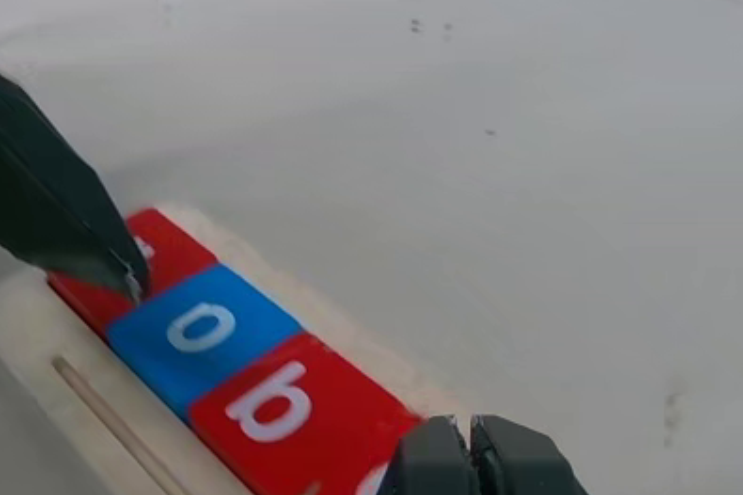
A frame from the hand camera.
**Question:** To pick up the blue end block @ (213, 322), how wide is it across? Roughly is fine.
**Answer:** 3 centimeters

